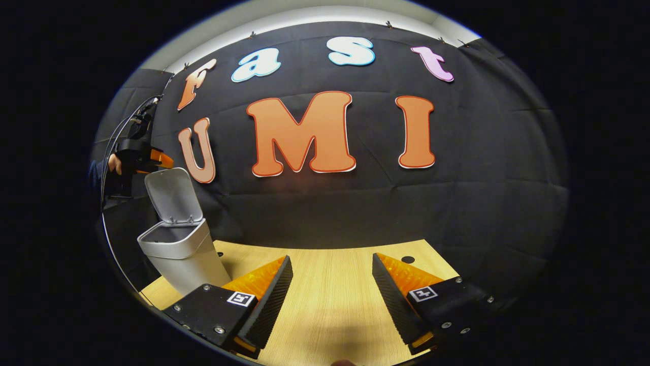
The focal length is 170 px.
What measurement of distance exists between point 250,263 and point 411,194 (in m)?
0.72

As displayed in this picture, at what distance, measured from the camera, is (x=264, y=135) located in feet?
1.74

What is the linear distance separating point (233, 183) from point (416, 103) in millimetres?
810

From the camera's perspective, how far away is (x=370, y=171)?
0.55m

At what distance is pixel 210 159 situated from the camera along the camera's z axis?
540mm

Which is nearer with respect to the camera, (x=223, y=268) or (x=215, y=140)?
(x=223, y=268)

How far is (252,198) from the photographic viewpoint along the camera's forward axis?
594 mm

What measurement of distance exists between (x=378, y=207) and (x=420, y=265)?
0.31 metres

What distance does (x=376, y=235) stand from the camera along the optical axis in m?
0.63

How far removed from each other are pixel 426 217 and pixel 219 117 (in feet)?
3.32

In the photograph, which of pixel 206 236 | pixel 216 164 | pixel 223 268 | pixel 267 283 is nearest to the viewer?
pixel 267 283

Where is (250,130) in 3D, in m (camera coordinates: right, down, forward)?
(-0.283, -0.243, 0.529)

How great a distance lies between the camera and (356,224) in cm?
61.2

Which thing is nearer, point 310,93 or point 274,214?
point 310,93

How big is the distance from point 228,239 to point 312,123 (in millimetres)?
708

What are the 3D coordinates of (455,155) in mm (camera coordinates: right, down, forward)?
(552, -153, 516)

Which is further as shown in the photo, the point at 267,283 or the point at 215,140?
the point at 215,140

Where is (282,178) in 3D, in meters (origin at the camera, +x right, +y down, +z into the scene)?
(-0.154, -0.036, 0.568)

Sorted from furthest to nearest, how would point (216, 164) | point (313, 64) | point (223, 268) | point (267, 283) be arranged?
1. point (216, 164)
2. point (313, 64)
3. point (223, 268)
4. point (267, 283)

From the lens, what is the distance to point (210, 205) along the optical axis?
2.001 feet

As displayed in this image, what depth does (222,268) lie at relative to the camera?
379 mm

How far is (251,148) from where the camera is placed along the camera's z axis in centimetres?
54.5

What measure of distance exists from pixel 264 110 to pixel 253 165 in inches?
9.45
